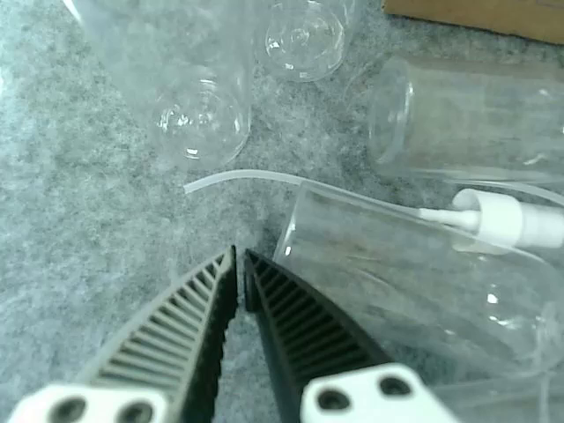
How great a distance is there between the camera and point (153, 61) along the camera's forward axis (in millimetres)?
182

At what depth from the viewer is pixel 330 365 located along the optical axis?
86 mm

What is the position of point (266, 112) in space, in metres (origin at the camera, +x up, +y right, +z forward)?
(0.045, -0.006, 0.177)

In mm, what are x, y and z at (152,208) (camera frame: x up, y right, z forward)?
(2, -52, 164)

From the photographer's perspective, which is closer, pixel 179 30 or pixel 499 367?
pixel 499 367

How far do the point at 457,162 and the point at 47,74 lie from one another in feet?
0.60

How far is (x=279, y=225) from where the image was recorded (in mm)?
163

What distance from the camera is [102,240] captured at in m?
0.16

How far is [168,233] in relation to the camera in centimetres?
16.1

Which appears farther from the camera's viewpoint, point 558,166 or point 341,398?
point 558,166

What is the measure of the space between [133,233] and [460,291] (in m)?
0.13

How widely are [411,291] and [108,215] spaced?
0.12 metres

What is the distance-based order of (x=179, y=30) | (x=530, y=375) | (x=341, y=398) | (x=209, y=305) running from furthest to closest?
1. (x=179, y=30)
2. (x=530, y=375)
3. (x=209, y=305)
4. (x=341, y=398)

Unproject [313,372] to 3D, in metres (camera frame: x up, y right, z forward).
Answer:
(-0.034, 0.007, 0.084)

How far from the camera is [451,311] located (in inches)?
6.02

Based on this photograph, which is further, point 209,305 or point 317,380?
point 209,305

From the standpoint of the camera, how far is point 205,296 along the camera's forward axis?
0.366 ft

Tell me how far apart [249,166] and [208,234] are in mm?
34

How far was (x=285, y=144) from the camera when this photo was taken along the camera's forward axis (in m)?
0.17

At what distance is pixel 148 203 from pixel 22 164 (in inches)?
2.20

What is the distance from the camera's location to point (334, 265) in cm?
15.5

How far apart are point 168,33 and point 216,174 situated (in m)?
0.07

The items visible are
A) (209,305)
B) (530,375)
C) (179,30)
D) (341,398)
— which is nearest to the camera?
(341,398)
